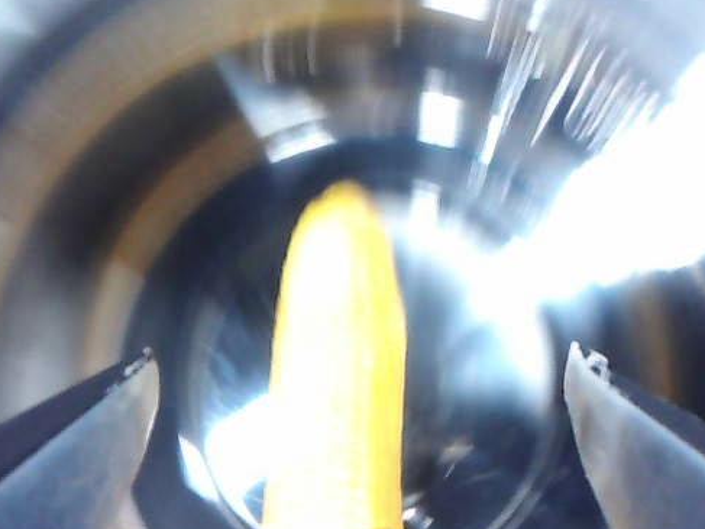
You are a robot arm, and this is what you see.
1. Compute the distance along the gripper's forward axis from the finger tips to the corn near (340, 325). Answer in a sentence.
The fingertips would draw even with the corn near (340, 325) after a forward move of 2.0 inches.
